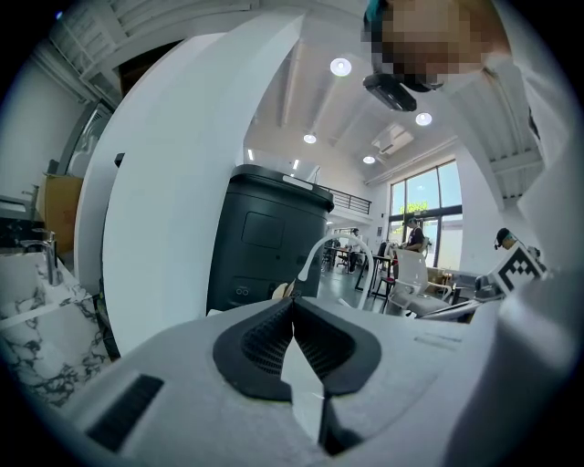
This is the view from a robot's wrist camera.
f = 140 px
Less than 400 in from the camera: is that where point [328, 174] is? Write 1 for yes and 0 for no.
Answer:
1
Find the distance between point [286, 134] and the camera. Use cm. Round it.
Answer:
That's 509 cm.
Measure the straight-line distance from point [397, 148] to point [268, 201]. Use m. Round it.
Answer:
Looks like 6.39 m.
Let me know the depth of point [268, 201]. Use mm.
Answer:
Point [268, 201] sits about 534 mm away.
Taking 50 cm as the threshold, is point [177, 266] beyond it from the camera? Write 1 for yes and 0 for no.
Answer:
0
